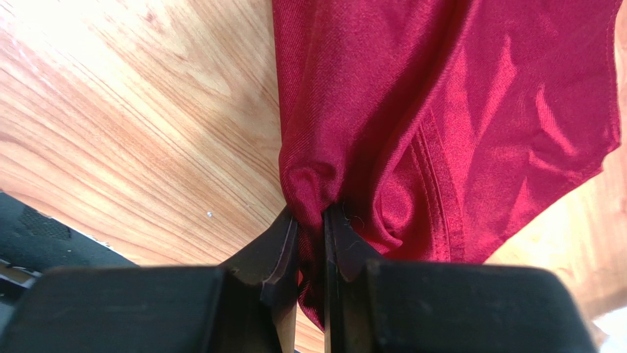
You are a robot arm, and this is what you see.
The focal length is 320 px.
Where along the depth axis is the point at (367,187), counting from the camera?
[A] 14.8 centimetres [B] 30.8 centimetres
[A]
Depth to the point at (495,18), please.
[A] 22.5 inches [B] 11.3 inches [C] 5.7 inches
[C]
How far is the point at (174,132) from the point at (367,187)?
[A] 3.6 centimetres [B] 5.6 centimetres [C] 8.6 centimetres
[C]
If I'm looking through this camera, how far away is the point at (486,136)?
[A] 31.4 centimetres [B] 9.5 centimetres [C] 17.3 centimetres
[C]
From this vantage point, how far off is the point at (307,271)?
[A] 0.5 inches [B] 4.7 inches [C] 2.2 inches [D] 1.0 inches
[B]
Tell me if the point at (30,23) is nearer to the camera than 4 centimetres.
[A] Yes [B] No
[B]
